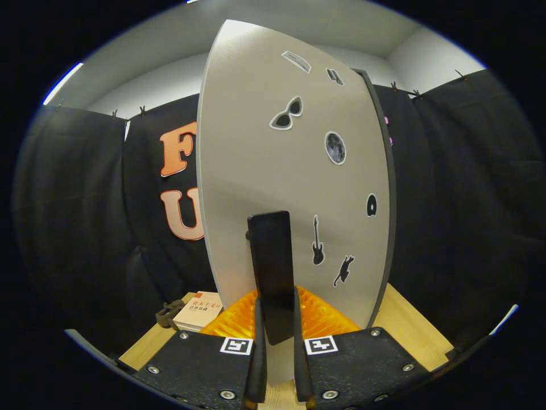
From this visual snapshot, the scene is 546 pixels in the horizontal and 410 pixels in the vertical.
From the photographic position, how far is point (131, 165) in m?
0.856

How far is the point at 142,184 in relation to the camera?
86.6 centimetres

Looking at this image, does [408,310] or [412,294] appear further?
[412,294]

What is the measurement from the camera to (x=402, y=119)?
796 millimetres

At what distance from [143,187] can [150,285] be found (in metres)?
0.666

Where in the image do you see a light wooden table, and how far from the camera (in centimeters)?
[409, 324], 38.9 centimeters

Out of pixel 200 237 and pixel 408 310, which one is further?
pixel 200 237

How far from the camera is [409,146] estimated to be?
0.799 metres

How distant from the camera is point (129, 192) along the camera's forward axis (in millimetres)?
852

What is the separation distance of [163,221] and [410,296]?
159.4cm

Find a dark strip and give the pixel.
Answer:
(391,188)

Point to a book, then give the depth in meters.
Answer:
(200,310), 0.551 meters

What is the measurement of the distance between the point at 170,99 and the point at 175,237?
98.6cm

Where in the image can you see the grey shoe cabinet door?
[273, 171]

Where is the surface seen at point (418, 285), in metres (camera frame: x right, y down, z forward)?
(0.934, 0.581, 0.806)

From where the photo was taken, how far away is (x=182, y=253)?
34.62 inches

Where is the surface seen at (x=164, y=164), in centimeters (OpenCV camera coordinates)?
(-57.6, -25.0, 85.2)

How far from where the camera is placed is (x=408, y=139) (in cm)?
79.7

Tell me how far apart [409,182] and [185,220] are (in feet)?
3.931

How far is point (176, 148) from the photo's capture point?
84.1cm
